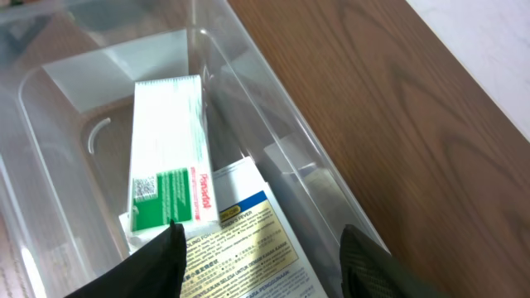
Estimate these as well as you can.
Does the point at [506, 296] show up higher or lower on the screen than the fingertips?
The point at [506, 296] is lower in the frame.
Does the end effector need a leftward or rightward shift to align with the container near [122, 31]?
Left.
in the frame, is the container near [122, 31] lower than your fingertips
No.
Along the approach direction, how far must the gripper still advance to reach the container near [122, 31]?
Around 20.0 cm forward.
